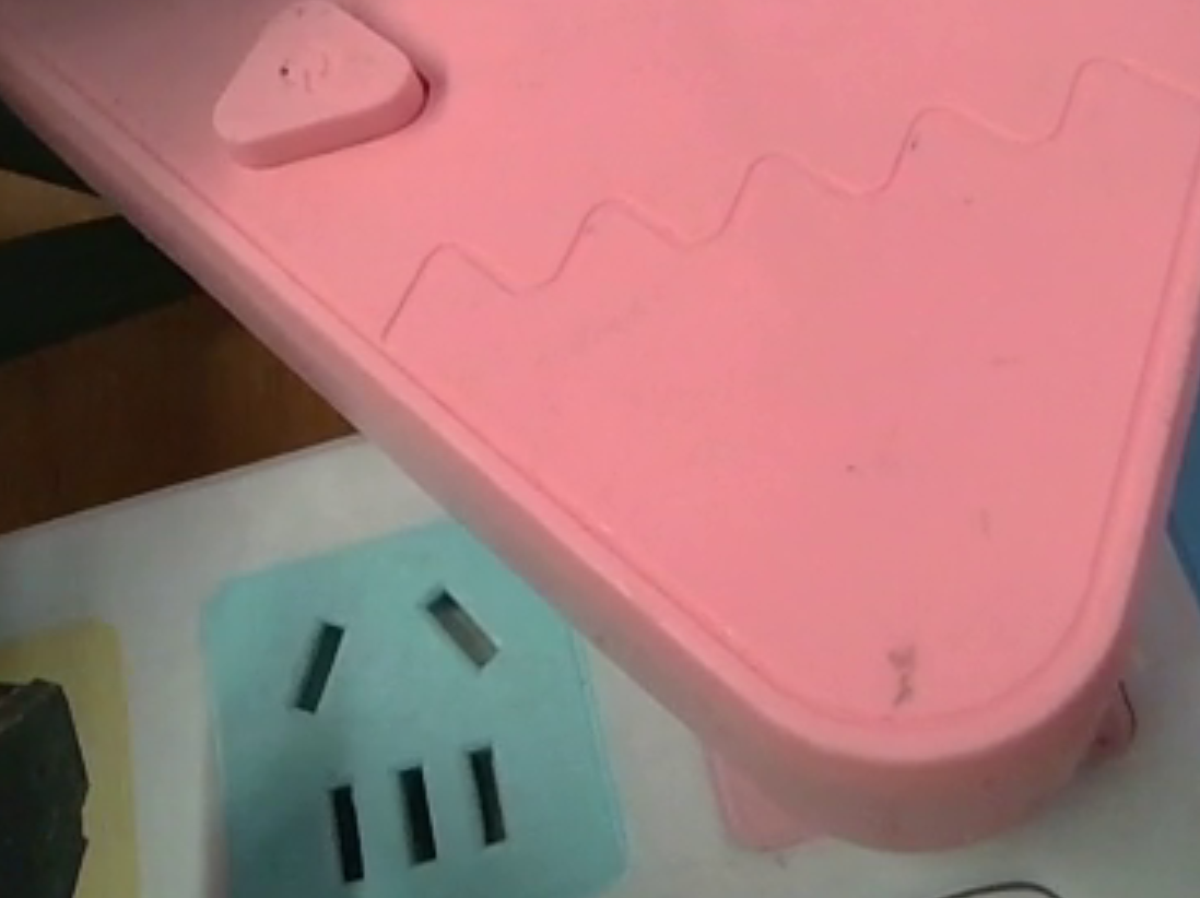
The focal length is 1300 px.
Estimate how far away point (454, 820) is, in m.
0.107
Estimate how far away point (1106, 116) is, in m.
0.087
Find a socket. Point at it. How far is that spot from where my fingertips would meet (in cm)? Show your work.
Where the fingertips would meet: at (651, 755), depth ≈ 9.5 cm
Socket: at (408, 732), depth ≈ 11.0 cm
Ahead = object depth - fingertip depth = 11.0 - 9.5 = 1.5 cm
Right of the fingertips ≈ -2.1 cm
Down from the fingertips ≈ 0.3 cm
Total distance = sqrt(ahead^2 + right^2 + down^2) = sqrt(1.5^2 + (-2.1)^2 + 0.3^2) = 2.6 cm
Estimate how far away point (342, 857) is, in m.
0.107
